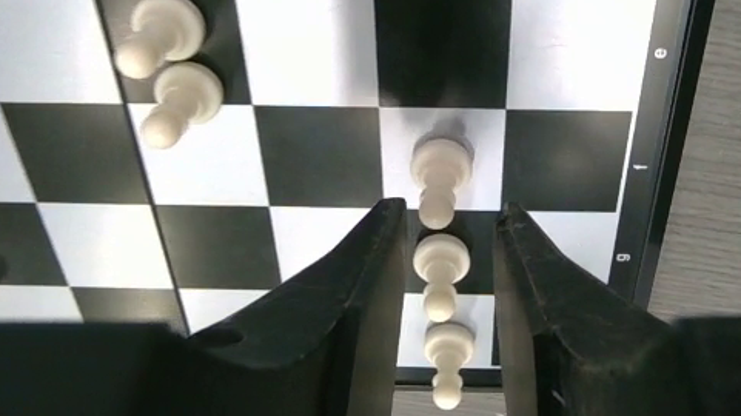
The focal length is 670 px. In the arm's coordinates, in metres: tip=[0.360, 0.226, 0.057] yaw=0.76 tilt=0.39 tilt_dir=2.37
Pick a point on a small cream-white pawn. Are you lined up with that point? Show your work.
Small cream-white pawn: pixel (441, 157)
Where the gripper would land: (446, 183)
Error right in the picture ≈ -0.002 m
Error up in the picture ≈ 0.002 m
Picture right, in the arm's axes = (cos(yaw), sin(yaw)) = (cos(0.76), sin(0.76)) = (0.725, 0.689)
Picture up, in the arm's axes = (-sin(yaw), cos(yaw)) = (-0.689, 0.725)
Move = error right × picture right + error up × picture up = -0.002 × (0.725, 0.689) + 0.002 × (-0.689, 0.725) = (-0.003, 0.000) m
Goal = tip + move = (0.360, 0.226) + (-0.003, 0.000) = (0.357, 0.226) m
Distance to move = √((-0.003)² + 0.000²) = 0.003 m
Lined up (within 0.02 m)? 0.003 < 0.02, so yes
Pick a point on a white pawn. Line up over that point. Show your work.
White pawn: pixel (170, 30)
Where the gripper would land: (446, 183)
Error right in the picture ≈ -0.062 m
Error up in the picture ≈ 0.037 m
Picture right, in the arm's axes = (cos(yaw), sin(yaw)) = (cos(0.76), sin(0.76)) = (0.725, 0.689)
Picture up, in the arm's axes = (-sin(yaw), cos(yaw)) = (-0.689, 0.725)
Move = error right × picture right + error up × picture up = -0.062 × (0.725, 0.689) + 0.037 × (-0.689, 0.725) = (-0.070, -0.016) m
Goal = tip + move = (0.360, 0.226) + (-0.070, -0.016) = (0.290, 0.210) m
Distance to move = √((-0.070)² + (-0.016)²) = 0.072 m
Lined up already (within 0.02 m)? 0.072 ≥ 0.02, so no
